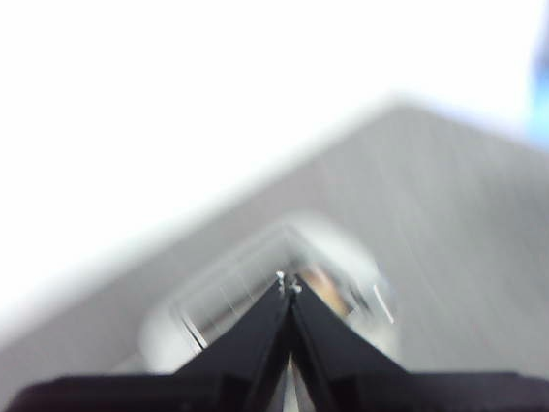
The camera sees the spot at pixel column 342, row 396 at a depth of 6 cm.
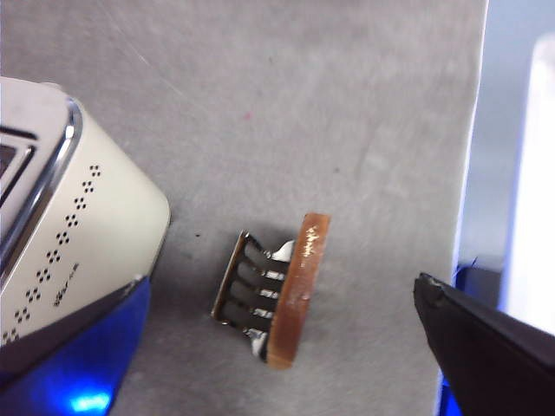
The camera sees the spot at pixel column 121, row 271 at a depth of 34 cm.
